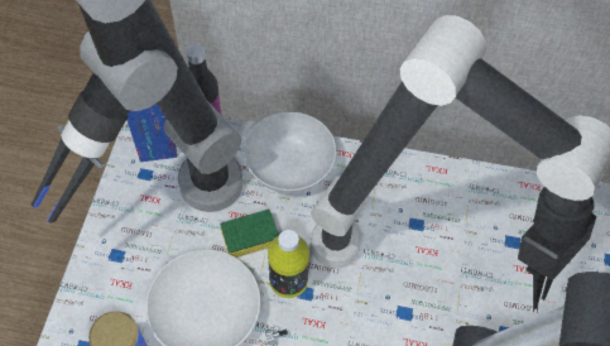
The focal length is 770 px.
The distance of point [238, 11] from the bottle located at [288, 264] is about sixty-eight centimetres.
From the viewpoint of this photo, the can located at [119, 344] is one hundred thirteen centimetres away.
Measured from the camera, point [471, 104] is eighty-two centimetres away.
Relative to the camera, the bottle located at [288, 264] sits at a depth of one hundred nineteen centimetres.
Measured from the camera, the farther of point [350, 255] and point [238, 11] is point [238, 11].
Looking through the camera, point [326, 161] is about one hundred forty centimetres away.
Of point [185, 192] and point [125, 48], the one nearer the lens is point [125, 48].
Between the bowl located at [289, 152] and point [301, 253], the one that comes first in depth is point [301, 253].
